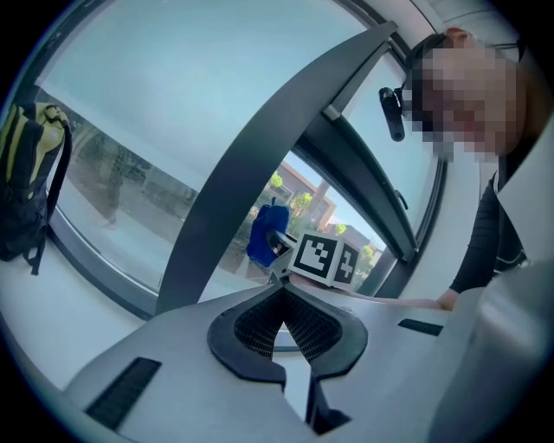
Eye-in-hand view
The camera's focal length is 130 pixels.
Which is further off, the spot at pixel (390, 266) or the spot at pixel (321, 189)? The spot at pixel (390, 266)
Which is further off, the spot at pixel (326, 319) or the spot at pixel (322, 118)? The spot at pixel (322, 118)
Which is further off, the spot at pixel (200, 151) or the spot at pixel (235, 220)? The spot at pixel (200, 151)
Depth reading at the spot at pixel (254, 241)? 29.8 centimetres
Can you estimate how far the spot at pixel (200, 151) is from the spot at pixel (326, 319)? 33.3 centimetres
